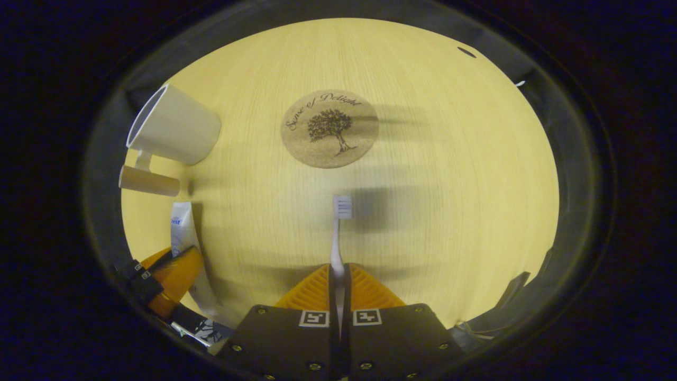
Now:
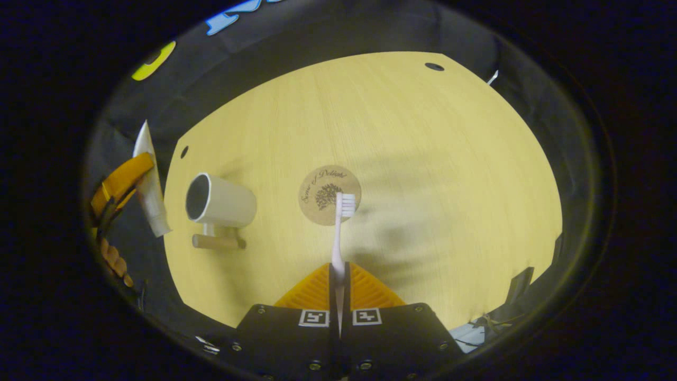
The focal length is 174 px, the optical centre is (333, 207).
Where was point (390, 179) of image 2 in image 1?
[418, 122]
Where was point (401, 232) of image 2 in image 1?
[425, 194]
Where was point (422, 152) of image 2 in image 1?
[457, 108]
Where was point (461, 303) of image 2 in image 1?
[467, 301]
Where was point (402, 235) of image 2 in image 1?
[426, 198]
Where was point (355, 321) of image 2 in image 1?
on the gripper
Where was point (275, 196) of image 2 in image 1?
[251, 120]
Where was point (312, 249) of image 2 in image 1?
[287, 199]
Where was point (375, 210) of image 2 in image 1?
[394, 156]
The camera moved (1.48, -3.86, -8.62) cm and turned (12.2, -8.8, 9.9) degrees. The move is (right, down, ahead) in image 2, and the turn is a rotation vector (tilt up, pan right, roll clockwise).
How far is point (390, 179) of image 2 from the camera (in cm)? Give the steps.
Match in image 1: (418, 122)
Lens distortion: too large to triangulate
Estimated depth ~ 24.0 cm
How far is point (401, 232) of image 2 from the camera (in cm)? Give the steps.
Match in image 1: (425, 194)
Lens distortion: too large to triangulate
Estimated depth ~ 21.9 cm
